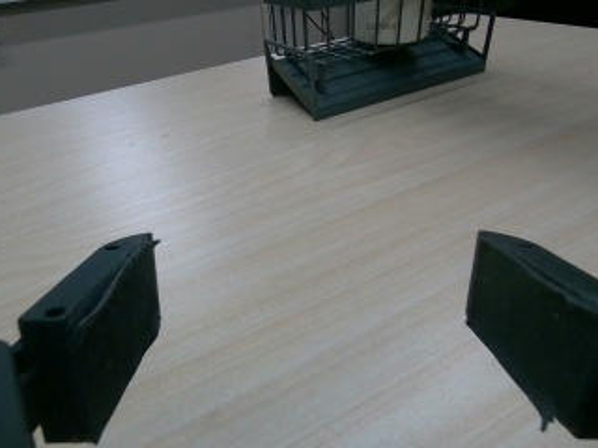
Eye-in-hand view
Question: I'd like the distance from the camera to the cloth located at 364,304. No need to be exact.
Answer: This photo doesn't show any cloth.

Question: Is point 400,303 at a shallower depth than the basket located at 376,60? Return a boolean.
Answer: True

